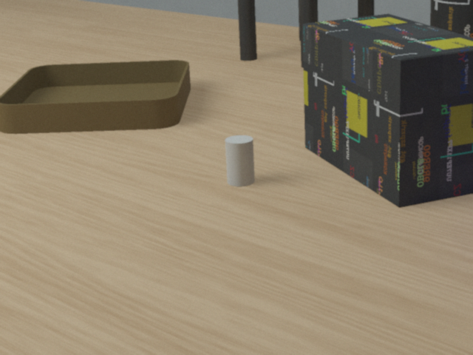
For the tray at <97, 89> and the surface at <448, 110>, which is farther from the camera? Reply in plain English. Probably the tray at <97, 89>.
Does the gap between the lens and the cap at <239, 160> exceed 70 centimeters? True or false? false
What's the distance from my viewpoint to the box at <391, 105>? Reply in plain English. Around 52.1 centimeters.
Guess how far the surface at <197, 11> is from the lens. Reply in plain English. Depth: 323.4 centimeters.
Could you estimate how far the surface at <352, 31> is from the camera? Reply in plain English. I'd say 58.2 centimeters.
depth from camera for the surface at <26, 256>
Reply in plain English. 49.3 centimeters from the camera.
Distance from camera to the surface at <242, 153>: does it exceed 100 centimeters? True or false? false
